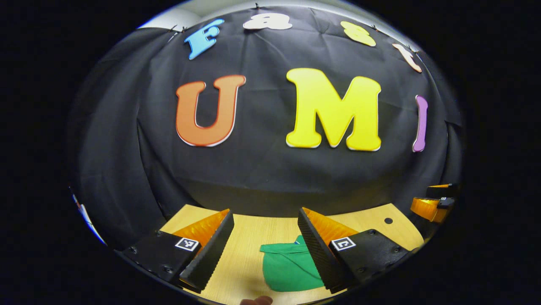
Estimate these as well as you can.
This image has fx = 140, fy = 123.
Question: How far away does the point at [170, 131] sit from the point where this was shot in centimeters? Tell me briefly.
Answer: About 41.4cm from the camera.

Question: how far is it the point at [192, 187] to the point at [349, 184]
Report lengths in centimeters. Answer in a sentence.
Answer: My estimate is 59.5cm.

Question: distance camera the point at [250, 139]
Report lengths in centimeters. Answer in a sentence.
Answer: That's 39.6cm.

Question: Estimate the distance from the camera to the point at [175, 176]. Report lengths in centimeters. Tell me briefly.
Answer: Roughly 45.0cm.

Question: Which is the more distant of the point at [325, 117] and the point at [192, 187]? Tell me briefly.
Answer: Probably the point at [192, 187].

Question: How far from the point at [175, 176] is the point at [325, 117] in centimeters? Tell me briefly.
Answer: Looks like 59.8cm.

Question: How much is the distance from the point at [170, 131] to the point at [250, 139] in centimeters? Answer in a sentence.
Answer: My estimate is 33.3cm.

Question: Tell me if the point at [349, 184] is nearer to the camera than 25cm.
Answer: no

